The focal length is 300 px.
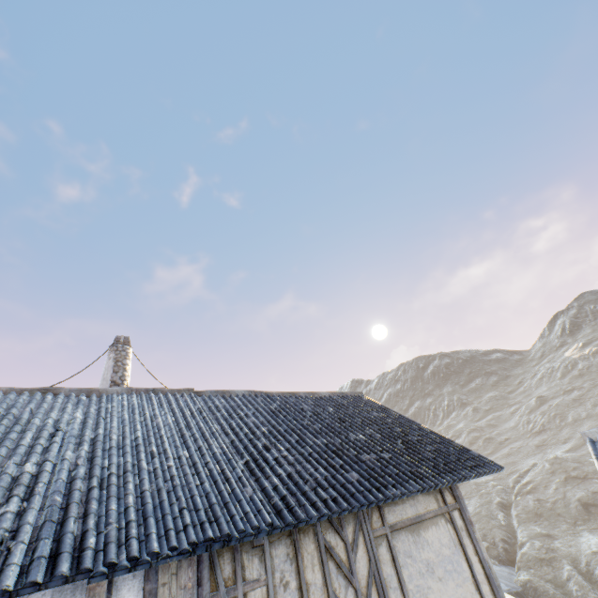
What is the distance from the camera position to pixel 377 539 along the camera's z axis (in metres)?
4.93

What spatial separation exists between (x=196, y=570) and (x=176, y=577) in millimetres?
229

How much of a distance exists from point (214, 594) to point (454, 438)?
2813 inches

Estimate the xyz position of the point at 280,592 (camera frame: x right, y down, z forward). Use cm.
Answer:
(-24, 380, 385)

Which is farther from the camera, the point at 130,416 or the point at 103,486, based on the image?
the point at 130,416

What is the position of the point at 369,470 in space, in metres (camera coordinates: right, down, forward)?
(1.27, 3.13, 5.42)

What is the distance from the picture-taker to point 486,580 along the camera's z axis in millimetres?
5545

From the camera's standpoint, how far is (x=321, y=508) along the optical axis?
163 inches

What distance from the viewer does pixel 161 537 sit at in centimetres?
319

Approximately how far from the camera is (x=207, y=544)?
3.29 metres

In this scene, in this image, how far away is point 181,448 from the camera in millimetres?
5016

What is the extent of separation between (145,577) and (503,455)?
5783 cm

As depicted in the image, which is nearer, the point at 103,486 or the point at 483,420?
the point at 103,486

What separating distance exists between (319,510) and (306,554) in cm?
75

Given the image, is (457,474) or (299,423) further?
(299,423)

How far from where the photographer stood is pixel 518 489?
34.0 m

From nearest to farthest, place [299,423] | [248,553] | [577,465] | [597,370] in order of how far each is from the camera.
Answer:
[248,553] → [299,423] → [577,465] → [597,370]

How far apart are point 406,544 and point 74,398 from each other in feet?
22.5

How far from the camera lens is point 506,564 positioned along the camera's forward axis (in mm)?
24994

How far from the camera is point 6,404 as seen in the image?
17.4ft

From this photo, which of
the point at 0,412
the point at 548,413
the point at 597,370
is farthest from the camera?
the point at 597,370

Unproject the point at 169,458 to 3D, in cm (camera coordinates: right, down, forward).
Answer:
(-198, 245, 456)

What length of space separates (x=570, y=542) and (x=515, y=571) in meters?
5.36
